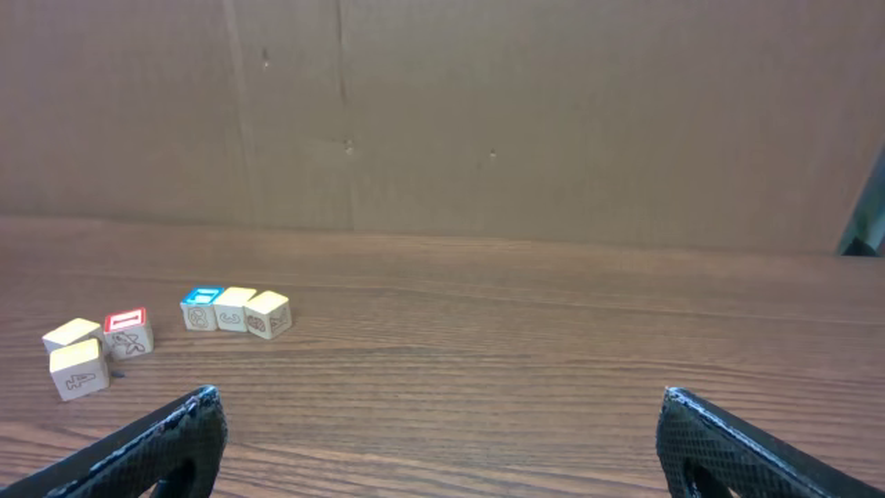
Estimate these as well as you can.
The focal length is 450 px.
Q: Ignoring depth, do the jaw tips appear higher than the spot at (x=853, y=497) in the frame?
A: Yes
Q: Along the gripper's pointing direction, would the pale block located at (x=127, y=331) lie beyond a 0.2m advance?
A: Yes
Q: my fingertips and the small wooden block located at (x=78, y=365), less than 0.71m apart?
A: Yes
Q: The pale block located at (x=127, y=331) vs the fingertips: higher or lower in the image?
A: Higher
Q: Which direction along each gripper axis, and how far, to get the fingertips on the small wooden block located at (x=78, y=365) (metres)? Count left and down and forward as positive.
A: (0.276, 0.152, 0.196)
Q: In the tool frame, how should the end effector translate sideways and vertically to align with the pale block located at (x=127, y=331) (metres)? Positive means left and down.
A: (0.268, 0.153)
